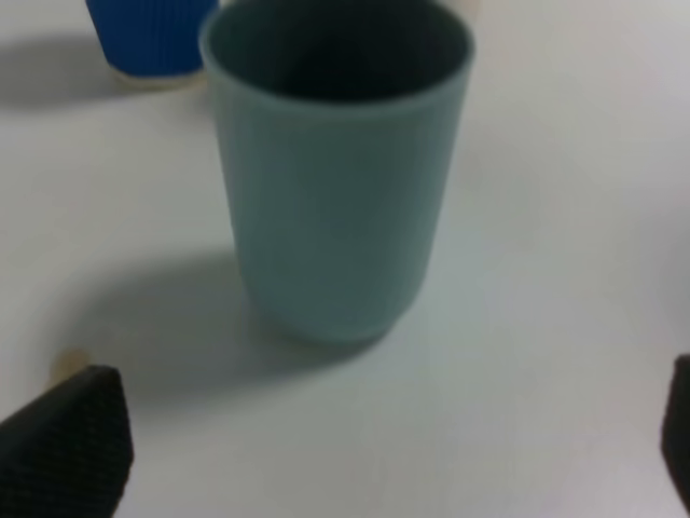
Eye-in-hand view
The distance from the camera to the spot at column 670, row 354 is 28.9cm.
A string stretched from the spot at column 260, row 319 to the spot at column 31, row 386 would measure 9.5cm.
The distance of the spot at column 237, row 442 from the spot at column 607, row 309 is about 17.8cm.
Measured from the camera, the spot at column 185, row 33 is 38.1cm away.
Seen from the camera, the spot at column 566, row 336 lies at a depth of 29.5cm.
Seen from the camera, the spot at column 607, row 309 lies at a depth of 30.6cm.
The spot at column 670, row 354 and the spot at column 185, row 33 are 30.6cm apart.
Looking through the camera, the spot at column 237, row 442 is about 25.0cm away.
